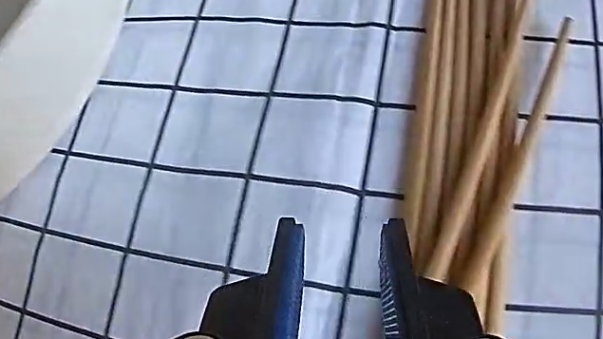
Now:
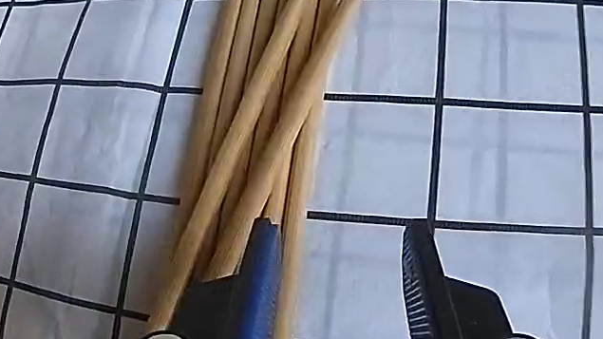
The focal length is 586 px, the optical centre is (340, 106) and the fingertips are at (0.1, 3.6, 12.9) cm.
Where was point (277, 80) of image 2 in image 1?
[476, 192]
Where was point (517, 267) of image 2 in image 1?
out of view
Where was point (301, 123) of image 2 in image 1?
[500, 231]
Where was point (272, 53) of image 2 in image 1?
[472, 168]
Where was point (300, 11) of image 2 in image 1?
[492, 131]
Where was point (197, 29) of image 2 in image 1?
[388, 138]
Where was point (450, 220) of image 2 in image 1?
out of view
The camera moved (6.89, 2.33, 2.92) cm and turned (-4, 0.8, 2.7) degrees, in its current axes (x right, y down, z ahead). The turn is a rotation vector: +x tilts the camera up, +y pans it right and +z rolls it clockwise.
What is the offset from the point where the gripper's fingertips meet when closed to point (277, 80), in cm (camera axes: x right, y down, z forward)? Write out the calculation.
In image 1: (476, 192)
Lens distortion: small
Without the rotation = (476, 192) rotated by (4, -0.8, -2.7) degrees = (469, 144)
Shift in x = 469 - 277 = 192 px
Pixels from centre = 469 - 340 = 129 px
Depth = (focal length × move right - pixels from centre × move ahead) / shift = (586 × 6.89 - 129 × 2.92) / 192 = (4037.54 - 376.68) / 192 = 3660.86 / 192 = 19.1 cm
Right of the camera = (x - centre x) × depth / focal length = (277 - 340) × 19.1 / 586 = -2.1 cm
Down from the camera = (y - centre y) × depth / focal length = (80 - 106) × 19.1 / 586 = -0.8 cm
Offset = (right, down, depth) - fingertips = (-2.1, -0.8, 19.1) - (0.1, 3.6, 12.9) = (-2.2, -4.4, 6.2) cm
Between the fingers? no
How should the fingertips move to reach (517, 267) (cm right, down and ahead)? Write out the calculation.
In image 1: out of view, so can't triangulate
Depth by eye ≈ 15.8 cm
Right of the camera ≈ 5.1 cm
Down from the camera ≈ 4.6 cm
Offset = (right, down, depth) - fingertips = (5.1, 4.6, 15.8) - (0.1, 3.6, 12.9) = (5.0, 1.0, 2.9) cm
Between the fingers? no
